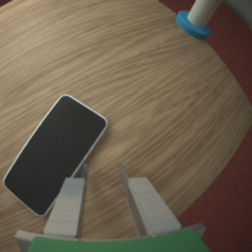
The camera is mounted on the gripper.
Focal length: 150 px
> Could you check if the phone at column 54, row 153 is closer to the camera than 8 inches?
yes
> Could you check if pixel column 190, row 208 is closer to the camera than 22 inches?
no
> Could you check if pixel column 113, row 124 is closer to the camera than 5 inches?
no
> Could you check if pixel column 200, row 81 is closer to the camera than 12 inches?
yes
> Could you check if pixel column 57, row 63 is closer to the camera than 5 inches?
no
> Could you check if pixel column 149, row 45 is closer to the camera than 5 inches?
no
> Range to pixel column 42, row 152? Answer in inches.
about 6.3 inches
